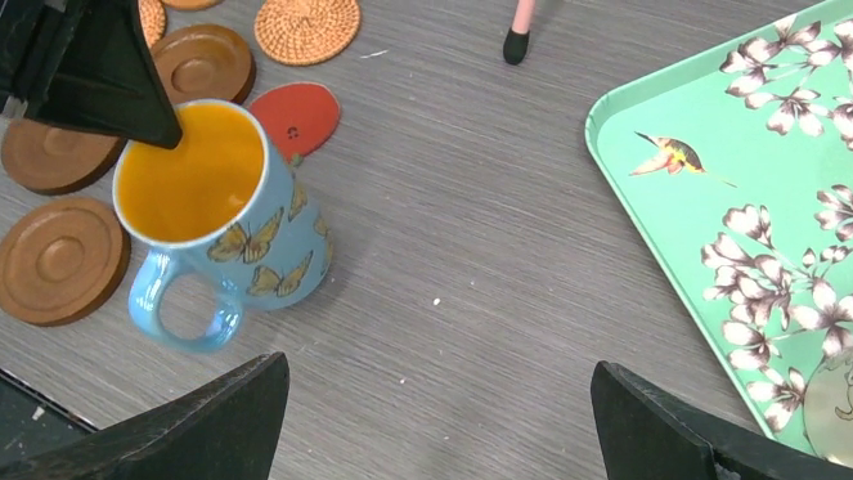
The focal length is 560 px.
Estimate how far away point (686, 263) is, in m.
0.390
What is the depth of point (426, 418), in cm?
37.6
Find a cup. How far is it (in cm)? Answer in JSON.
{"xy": [225, 193], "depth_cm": 34.3}
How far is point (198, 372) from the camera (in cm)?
40.3
